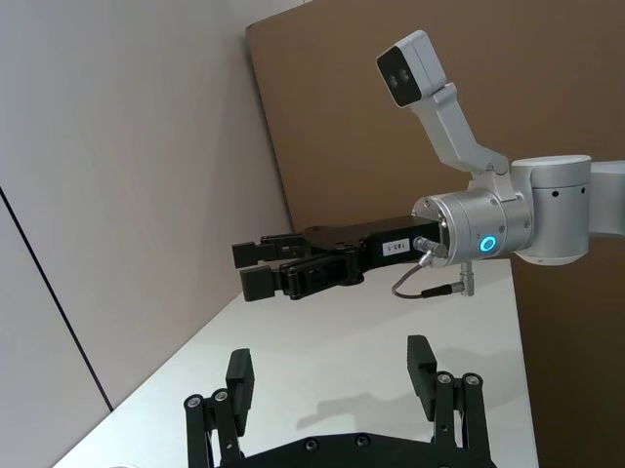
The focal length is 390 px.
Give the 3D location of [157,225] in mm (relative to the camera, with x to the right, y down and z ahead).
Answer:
(-248, -3, 606)

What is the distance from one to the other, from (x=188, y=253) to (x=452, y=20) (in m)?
0.596

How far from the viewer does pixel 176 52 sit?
25.67 inches

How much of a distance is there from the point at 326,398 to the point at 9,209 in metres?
0.420

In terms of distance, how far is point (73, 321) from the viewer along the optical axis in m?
0.482

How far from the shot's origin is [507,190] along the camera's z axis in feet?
0.945

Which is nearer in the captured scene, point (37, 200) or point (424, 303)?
point (37, 200)

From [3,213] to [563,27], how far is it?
80.2 cm

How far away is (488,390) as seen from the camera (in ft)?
1.354

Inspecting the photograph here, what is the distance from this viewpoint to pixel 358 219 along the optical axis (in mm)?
865

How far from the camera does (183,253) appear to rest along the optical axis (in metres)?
0.652

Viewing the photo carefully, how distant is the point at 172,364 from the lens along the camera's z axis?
0.591 m

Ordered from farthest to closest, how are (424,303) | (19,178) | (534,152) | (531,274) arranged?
(531,274), (534,152), (424,303), (19,178)

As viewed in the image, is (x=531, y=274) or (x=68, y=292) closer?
(x=68, y=292)

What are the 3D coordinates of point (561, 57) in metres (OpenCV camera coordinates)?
(0.389, -0.271, 0.602)

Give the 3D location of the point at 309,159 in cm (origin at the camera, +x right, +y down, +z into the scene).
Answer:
(-1.3, -15.3, 85.9)

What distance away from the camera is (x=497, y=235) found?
284 mm

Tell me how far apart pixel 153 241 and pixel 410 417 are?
44.2cm

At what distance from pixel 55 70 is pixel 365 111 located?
51.5cm

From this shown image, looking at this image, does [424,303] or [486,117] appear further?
[486,117]

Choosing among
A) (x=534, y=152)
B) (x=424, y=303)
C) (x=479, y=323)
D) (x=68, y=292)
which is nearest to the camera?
(x=68, y=292)

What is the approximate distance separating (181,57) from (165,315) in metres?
0.439

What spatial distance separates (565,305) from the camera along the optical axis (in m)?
0.731
